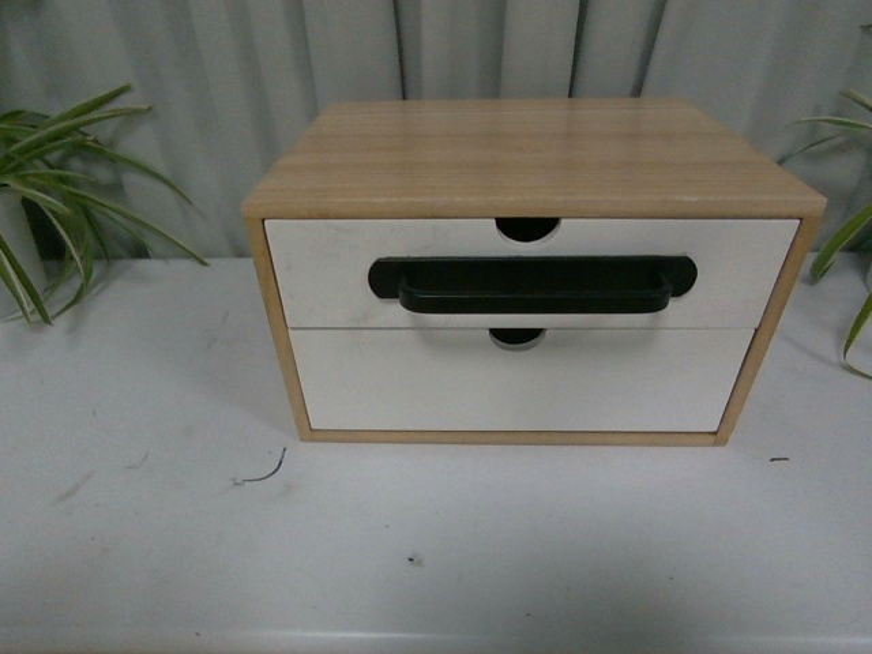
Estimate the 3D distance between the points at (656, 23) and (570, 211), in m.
0.335
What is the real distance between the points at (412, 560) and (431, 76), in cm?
46.5
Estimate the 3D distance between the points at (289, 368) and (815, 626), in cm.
37.0
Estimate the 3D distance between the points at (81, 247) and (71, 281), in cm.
4.4
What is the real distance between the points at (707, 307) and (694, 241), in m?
0.052
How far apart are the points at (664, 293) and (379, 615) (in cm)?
26.8
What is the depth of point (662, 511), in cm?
39.0
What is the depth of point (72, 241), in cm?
61.0
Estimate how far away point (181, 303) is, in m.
0.681
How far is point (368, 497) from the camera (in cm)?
39.7
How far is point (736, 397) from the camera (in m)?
0.393
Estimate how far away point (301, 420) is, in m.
0.427
